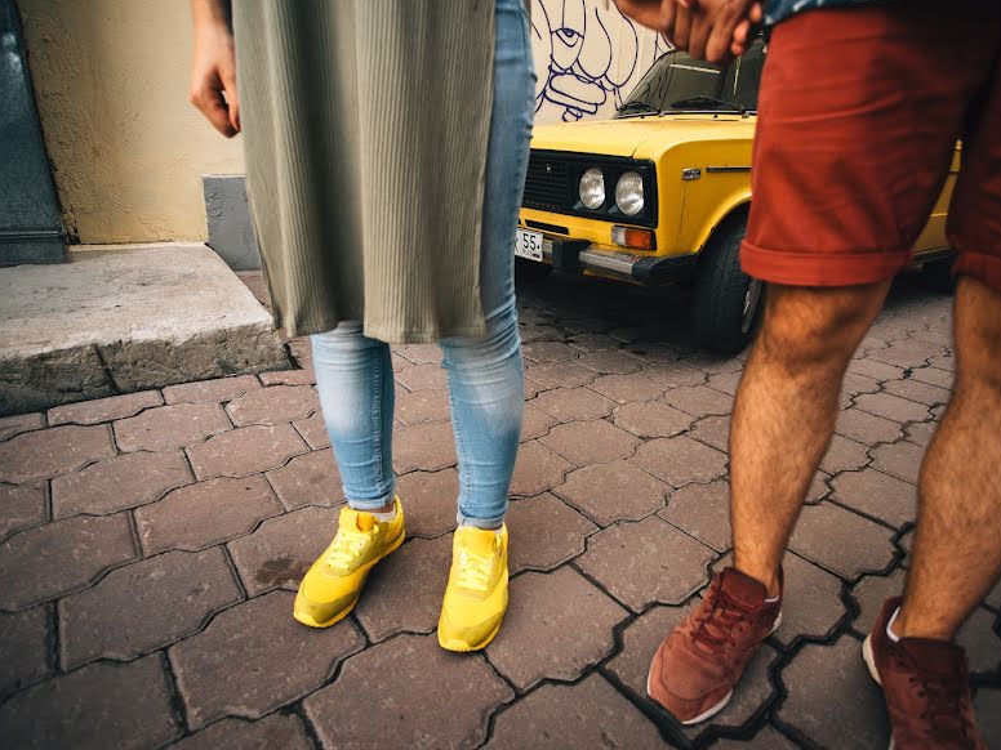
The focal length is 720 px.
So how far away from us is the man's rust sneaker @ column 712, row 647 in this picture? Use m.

0.944 m.

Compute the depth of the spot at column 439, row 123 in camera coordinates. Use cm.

81.1 cm.

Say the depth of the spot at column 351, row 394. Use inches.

39.3 in.

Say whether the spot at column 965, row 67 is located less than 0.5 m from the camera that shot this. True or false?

False.

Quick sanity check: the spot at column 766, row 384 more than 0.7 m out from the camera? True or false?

True.

